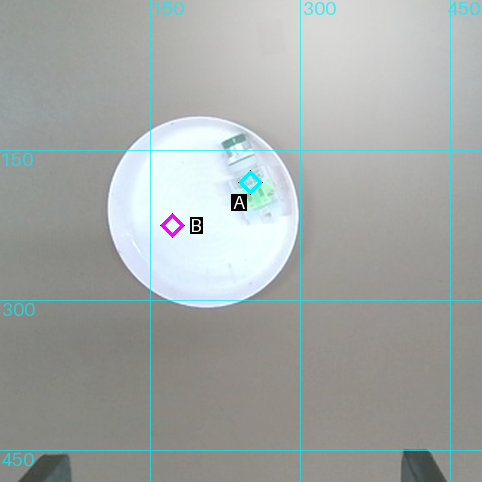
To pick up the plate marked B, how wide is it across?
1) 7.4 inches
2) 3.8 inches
1)
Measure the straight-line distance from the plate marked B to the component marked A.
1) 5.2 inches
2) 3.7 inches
2)
